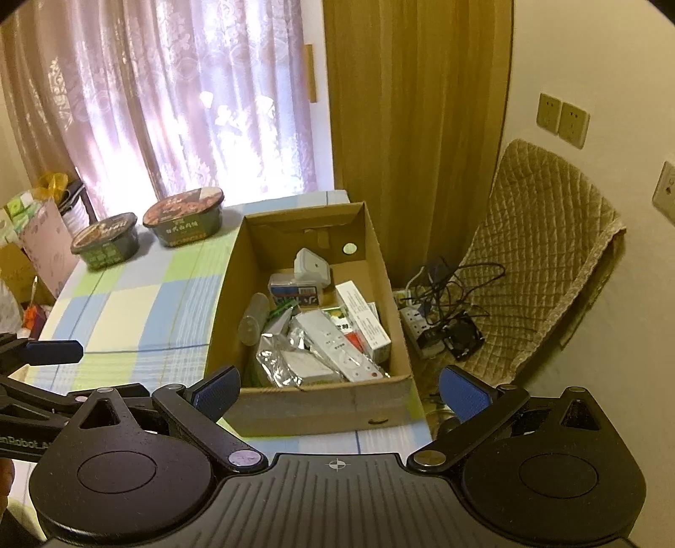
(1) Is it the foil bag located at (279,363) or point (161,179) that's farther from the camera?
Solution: point (161,179)
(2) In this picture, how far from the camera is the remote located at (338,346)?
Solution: 0.403 meters
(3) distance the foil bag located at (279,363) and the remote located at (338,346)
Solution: 0.080 meters
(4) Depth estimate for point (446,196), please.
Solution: 0.883 meters
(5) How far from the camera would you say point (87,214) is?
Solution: 1.349 meters
